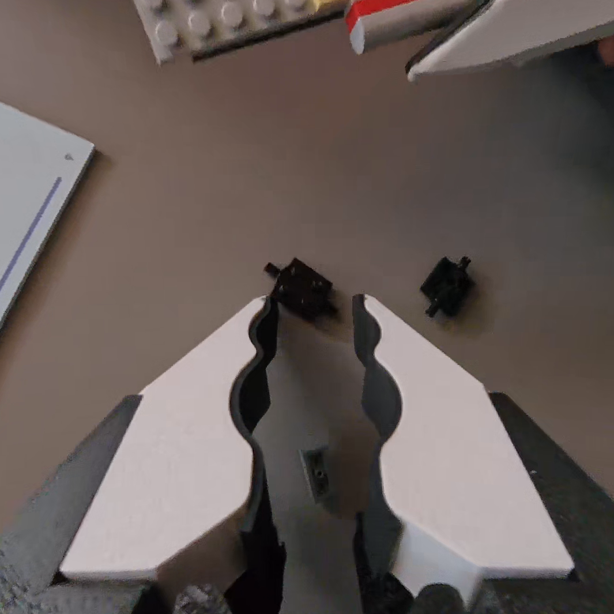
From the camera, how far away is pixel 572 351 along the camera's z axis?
18.4 cm

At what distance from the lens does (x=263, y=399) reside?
0.349ft

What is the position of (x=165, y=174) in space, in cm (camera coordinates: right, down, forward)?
(-4.6, -4.2, 15.9)

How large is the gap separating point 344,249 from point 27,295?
0.10 meters

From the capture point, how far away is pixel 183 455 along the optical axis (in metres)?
0.08

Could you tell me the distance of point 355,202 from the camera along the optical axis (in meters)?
0.17

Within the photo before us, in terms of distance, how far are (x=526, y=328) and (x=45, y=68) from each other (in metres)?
0.19

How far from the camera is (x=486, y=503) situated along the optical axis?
6.9 cm

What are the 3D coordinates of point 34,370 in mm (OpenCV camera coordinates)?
(-77, 19, 132)

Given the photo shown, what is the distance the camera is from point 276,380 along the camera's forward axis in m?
0.15

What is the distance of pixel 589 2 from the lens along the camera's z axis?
0.385ft

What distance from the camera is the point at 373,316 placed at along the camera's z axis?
0.12 m

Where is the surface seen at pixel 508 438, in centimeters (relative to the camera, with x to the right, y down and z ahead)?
(3.7, 2.4, 8.1)

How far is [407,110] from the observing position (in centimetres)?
19.3
